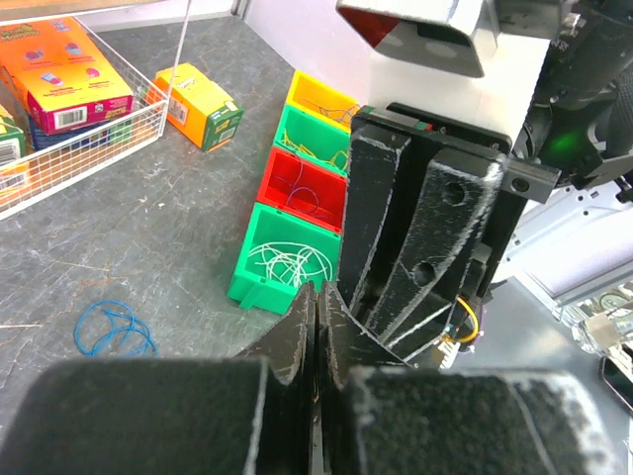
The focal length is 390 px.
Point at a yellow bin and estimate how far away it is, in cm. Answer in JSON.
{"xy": [334, 108], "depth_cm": 79.2}
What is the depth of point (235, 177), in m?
0.637
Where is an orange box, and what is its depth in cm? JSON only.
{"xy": [60, 76], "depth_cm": 44.0}
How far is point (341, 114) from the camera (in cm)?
79.9
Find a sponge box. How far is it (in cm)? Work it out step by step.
Pixel: (203, 111)
Opposite edges: (173, 85), (232, 136)
Span in pixels = √((232 - 173)² + (136 - 85)²) = 78 px
True span ≈ 11.8 cm
Distance = focal length × true span / span in pixels = 390 × 11.8 / 78 = 59.0 cm
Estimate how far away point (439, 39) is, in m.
0.108
